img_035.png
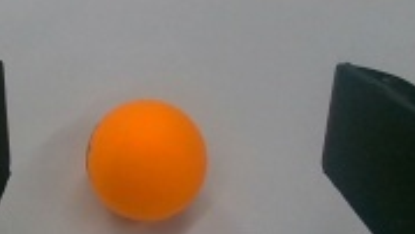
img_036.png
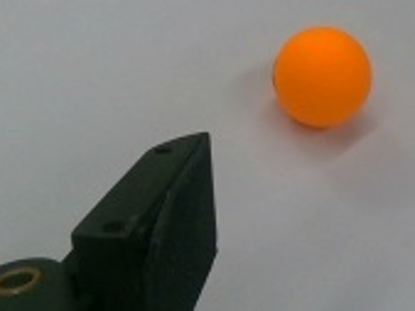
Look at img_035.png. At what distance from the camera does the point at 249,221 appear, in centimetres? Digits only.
19.1

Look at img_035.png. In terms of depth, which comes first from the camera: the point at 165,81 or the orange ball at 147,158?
orange ball at 147,158

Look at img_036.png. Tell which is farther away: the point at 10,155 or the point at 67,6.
point at 67,6

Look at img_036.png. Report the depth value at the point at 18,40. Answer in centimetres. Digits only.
25.7

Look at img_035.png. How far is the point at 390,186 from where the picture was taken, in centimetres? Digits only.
9.3

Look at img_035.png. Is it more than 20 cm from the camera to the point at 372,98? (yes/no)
No.

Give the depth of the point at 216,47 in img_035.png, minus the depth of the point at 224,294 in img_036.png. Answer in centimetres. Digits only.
6.2

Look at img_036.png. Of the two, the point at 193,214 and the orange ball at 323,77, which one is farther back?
orange ball at 323,77

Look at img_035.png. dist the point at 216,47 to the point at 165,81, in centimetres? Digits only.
3.5

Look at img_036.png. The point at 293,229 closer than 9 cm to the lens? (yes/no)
No.

